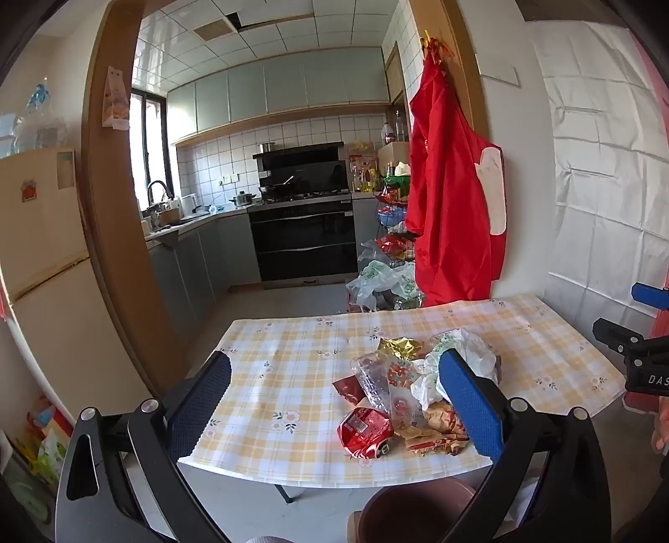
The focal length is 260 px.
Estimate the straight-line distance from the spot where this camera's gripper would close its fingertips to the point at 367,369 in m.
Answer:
0.411

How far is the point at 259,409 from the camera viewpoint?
1.679 ft

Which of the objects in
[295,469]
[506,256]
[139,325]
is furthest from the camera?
[139,325]

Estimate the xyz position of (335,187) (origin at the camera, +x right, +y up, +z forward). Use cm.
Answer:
(2.3, 88.3, 242.2)

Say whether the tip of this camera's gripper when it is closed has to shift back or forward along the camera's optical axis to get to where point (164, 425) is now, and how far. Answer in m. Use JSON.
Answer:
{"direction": "back", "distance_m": 0.068}

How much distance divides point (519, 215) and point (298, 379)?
2.898 feet

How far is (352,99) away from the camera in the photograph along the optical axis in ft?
6.266

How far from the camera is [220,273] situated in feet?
7.005

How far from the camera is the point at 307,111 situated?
2037 mm

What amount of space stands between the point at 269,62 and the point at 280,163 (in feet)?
3.553

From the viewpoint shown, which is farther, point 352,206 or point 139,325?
point 352,206

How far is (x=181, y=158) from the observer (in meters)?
2.279

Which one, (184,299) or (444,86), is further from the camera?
(184,299)

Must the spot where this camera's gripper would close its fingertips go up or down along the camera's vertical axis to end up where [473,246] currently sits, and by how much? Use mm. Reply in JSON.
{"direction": "up", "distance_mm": 136}

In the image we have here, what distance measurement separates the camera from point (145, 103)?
1603mm

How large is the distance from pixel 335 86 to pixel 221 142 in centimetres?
134.8

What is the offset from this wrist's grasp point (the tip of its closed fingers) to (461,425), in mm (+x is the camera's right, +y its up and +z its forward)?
(226, -224, 225)

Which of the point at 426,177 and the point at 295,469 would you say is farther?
the point at 426,177

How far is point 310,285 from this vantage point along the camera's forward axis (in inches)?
91.15

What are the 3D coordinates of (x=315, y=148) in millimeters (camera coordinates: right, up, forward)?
(-171, 1248, 2254)

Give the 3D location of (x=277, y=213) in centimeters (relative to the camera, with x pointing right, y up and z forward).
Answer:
(-46.6, 54.3, 208.8)

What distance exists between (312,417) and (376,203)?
1.819 meters

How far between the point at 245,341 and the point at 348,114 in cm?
239.0

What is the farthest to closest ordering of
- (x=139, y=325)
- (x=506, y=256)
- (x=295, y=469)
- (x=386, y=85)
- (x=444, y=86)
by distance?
(x=386, y=85)
(x=139, y=325)
(x=506, y=256)
(x=444, y=86)
(x=295, y=469)

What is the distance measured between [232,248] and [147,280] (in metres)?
1.174

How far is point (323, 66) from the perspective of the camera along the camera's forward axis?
5.817 feet

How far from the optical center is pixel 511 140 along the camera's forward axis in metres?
0.613
